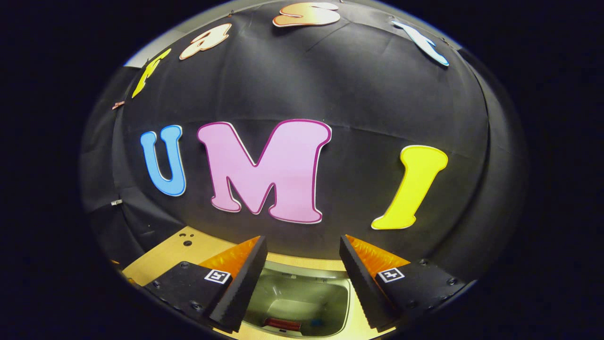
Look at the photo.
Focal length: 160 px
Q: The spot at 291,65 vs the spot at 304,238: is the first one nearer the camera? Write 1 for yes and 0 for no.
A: 1
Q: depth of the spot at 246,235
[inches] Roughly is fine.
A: 20 in
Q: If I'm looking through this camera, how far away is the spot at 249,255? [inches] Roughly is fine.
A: 4 in
